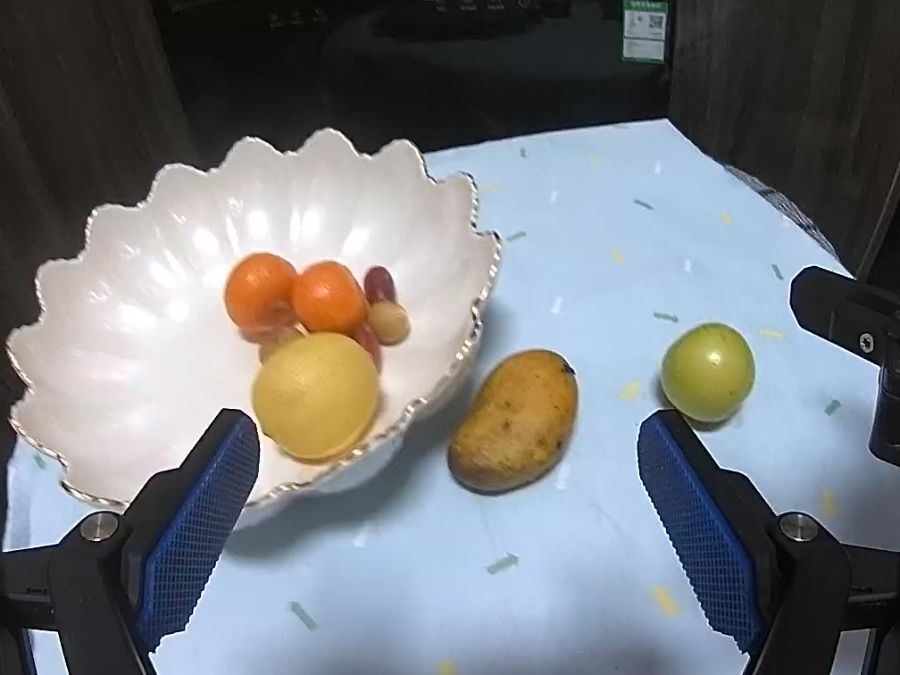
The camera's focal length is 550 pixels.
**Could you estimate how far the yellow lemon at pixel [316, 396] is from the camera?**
Approximately 8.8 in

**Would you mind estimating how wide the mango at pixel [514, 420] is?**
Approximately 1.9 in

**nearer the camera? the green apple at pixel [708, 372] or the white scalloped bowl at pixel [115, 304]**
The green apple

